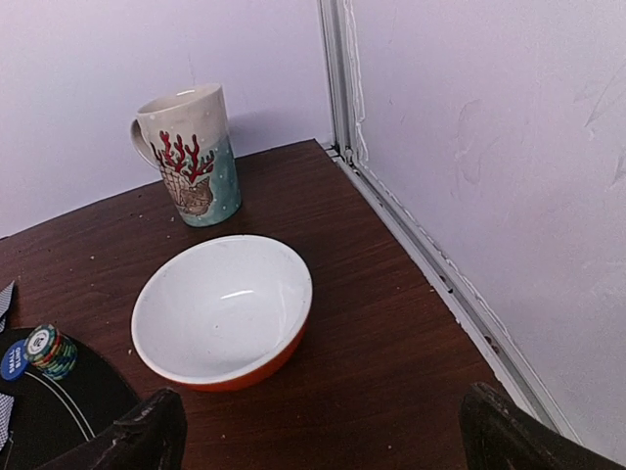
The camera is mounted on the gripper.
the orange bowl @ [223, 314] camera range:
0.236 metres
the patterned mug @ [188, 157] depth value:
0.298 metres
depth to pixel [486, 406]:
0.075 metres
